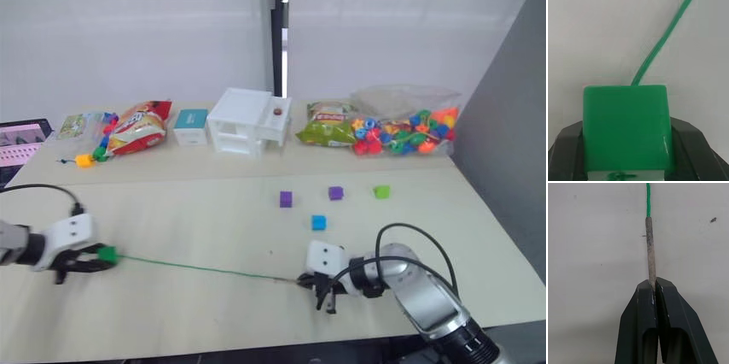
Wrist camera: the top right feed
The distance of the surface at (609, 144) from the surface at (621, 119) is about 0.9 cm.
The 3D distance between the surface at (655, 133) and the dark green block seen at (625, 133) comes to 0.9 cm.
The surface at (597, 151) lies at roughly 7.2 cm from the camera.
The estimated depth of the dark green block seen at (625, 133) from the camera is 7.5 cm.
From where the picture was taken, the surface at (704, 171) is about 6.4 cm away.
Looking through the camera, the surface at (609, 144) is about 7.3 cm away.
